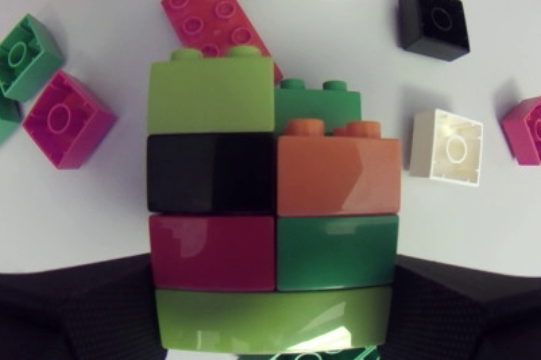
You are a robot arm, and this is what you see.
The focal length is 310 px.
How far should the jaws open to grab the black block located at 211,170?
0.020 m
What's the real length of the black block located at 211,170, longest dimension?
0.033 m
